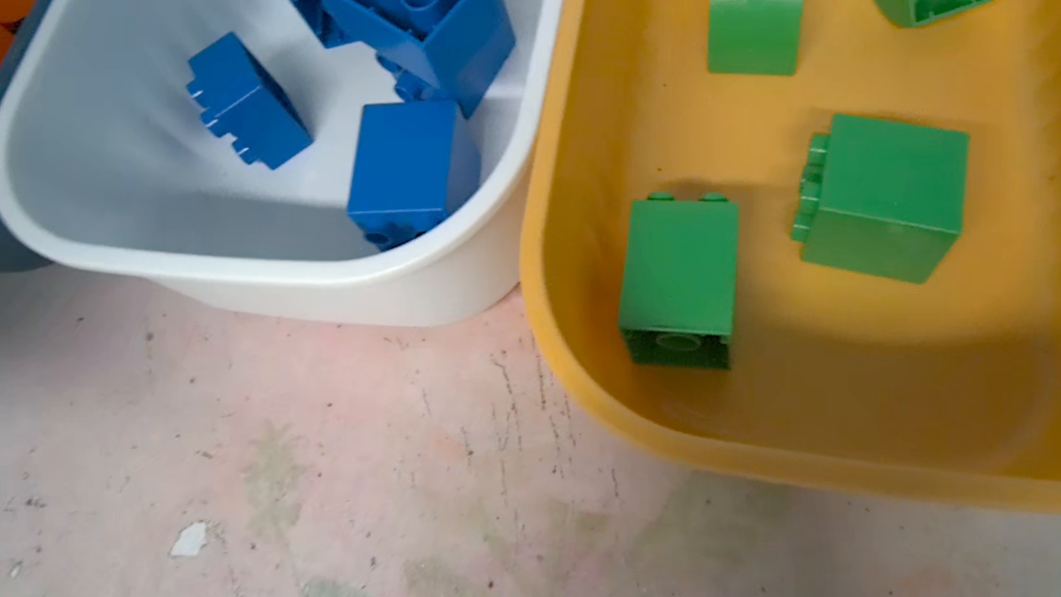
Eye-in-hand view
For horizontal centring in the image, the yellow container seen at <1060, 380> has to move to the left.
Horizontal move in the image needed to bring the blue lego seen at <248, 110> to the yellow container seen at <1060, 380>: right.
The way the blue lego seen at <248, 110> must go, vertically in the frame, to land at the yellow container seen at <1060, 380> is down.
